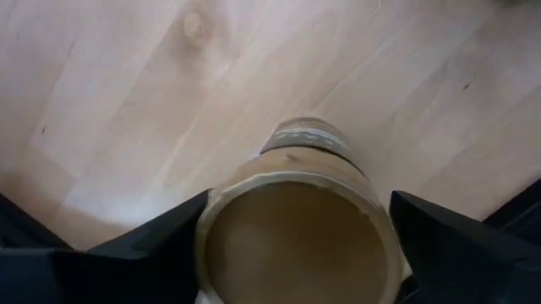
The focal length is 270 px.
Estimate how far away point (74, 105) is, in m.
0.194
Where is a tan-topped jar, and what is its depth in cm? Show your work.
Position in the image: (295, 245)
Endpoints: (204, 210), (384, 210)
Apparent span = 384 − 204 = 180 px
Physical span ≈ 5.0 cm
Distance = focal length × physical span / apparent span = 270 × 5.0 / 180 = 7.5 cm
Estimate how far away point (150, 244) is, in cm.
6.3
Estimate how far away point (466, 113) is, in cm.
16.0
